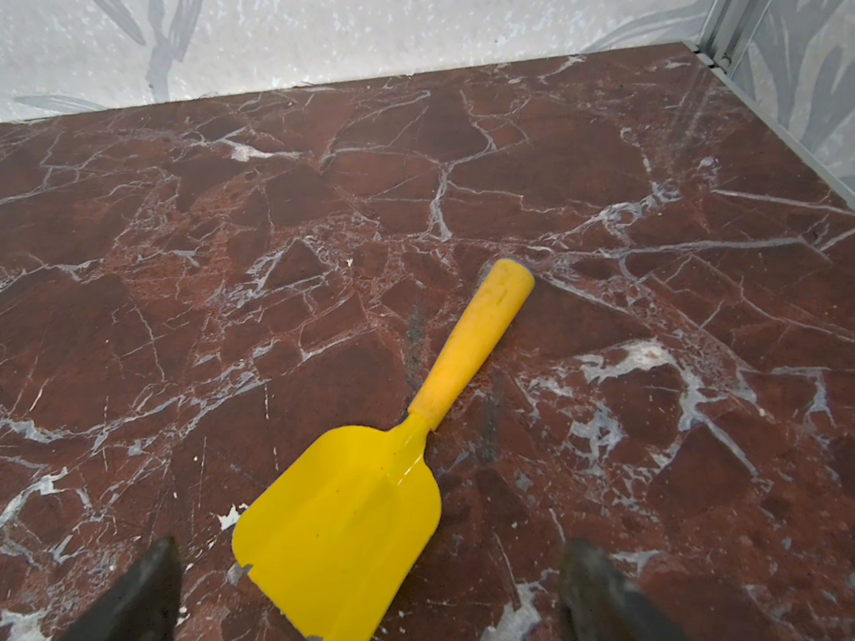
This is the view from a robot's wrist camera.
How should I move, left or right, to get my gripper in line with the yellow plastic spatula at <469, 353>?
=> Right, judging by the image.
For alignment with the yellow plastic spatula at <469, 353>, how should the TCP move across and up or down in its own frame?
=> You'd move 58 mm right and 45 mm down.
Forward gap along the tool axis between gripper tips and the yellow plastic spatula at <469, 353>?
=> Close to 141 mm.
